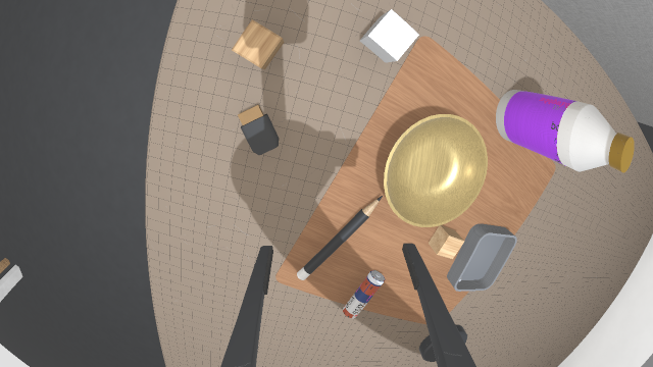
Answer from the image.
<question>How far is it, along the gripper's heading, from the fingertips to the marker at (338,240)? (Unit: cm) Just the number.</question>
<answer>11.8</answer>
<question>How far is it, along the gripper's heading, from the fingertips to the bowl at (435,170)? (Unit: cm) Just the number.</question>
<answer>14.6</answer>
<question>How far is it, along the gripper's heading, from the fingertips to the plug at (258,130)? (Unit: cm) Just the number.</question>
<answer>13.5</answer>
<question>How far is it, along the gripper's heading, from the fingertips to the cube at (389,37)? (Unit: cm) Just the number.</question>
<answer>13.8</answer>
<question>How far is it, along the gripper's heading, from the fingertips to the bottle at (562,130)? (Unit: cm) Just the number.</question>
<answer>7.2</answer>
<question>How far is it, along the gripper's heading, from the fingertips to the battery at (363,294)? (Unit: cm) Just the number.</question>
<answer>9.9</answer>
